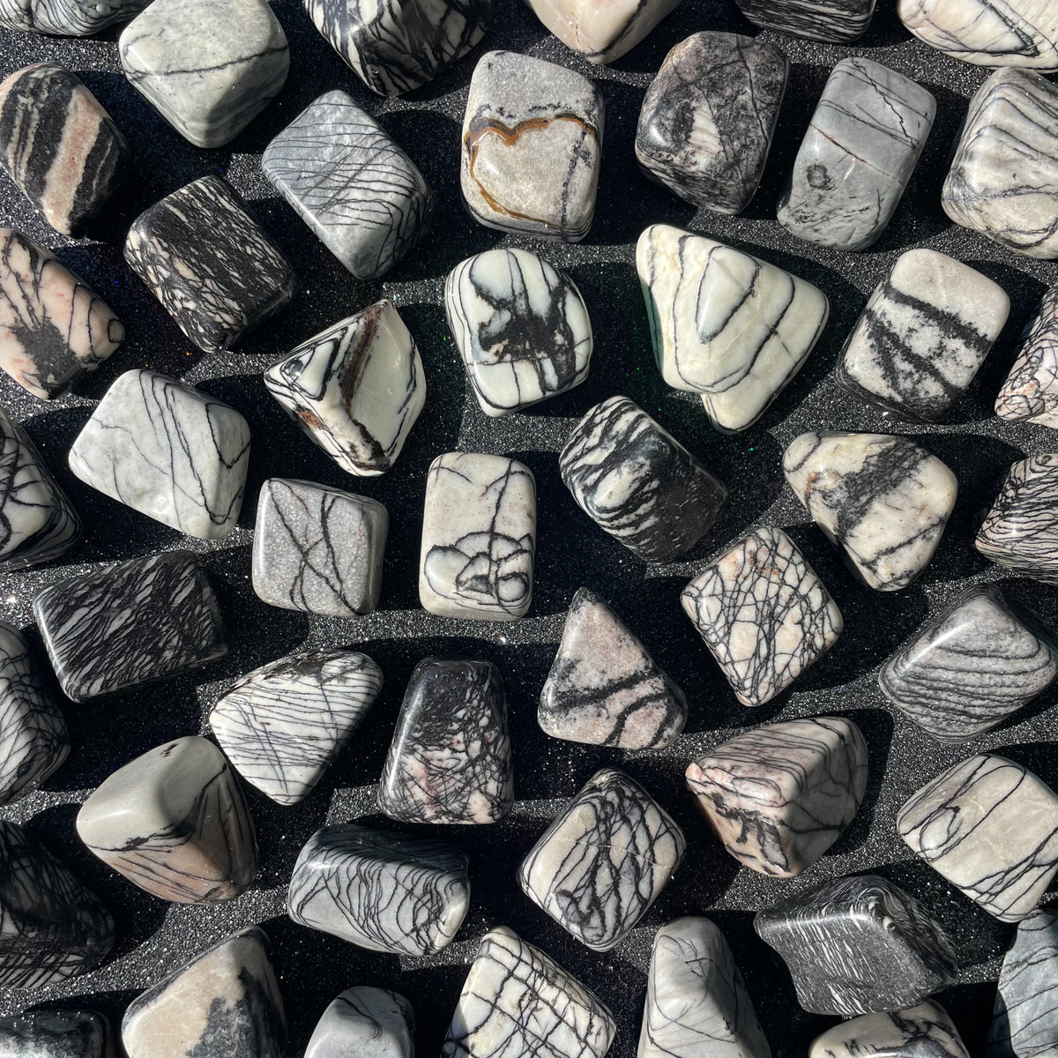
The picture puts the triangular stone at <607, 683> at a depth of 14.4 cm.
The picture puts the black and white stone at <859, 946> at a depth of 13.9 cm.
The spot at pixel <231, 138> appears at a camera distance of 15.3 cm.
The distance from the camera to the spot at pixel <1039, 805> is 14.3 cm.
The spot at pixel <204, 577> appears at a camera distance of 15.0 cm.
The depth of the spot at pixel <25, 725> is 14.6 cm.
